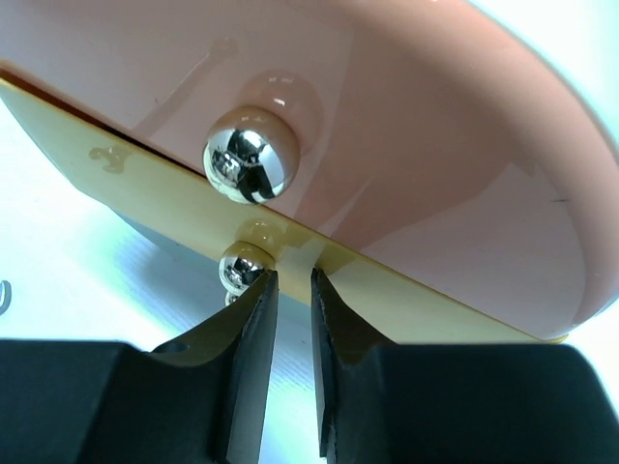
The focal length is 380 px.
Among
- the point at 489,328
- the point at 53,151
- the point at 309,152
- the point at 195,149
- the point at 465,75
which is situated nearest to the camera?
the point at 465,75

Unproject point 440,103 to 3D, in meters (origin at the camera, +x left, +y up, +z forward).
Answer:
(-0.024, 0.025, 0.070)

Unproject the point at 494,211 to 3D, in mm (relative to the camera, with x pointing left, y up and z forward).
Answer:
(-44, 6, 90)

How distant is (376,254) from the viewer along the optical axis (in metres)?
0.130

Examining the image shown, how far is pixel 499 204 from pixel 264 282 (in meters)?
0.078

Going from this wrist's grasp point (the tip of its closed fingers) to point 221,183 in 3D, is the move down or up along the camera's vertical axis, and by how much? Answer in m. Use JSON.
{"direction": "up", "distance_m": 0.031}

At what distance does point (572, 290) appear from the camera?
10.2 centimetres

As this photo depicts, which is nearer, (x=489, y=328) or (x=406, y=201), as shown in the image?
(x=406, y=201)

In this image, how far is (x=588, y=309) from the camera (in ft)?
0.350

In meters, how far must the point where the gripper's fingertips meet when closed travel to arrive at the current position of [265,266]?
0.016

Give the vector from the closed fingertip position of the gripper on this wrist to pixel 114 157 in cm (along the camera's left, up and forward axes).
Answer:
(7.3, 4.9, 0.4)

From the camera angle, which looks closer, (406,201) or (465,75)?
(465,75)

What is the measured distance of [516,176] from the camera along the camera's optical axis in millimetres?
78

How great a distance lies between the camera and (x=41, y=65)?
11.8cm

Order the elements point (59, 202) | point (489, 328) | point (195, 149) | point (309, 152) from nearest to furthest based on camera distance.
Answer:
point (309, 152) < point (195, 149) < point (489, 328) < point (59, 202)

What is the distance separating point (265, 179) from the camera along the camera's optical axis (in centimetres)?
9.4

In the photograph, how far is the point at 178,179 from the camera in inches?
5.66

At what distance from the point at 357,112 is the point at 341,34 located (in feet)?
0.057

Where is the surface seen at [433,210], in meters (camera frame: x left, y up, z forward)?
(-0.032, 0.007, 0.098)

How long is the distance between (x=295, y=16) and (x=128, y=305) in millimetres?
254

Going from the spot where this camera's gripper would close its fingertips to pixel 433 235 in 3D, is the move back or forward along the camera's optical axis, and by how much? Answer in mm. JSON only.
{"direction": "back", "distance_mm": 42}

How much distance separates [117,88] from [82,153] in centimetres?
6.7

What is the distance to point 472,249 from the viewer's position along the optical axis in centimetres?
10.6

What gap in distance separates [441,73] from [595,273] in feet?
0.214

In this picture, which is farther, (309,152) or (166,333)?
(166,333)

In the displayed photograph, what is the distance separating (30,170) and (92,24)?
262 millimetres

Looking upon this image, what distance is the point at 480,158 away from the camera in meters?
0.078
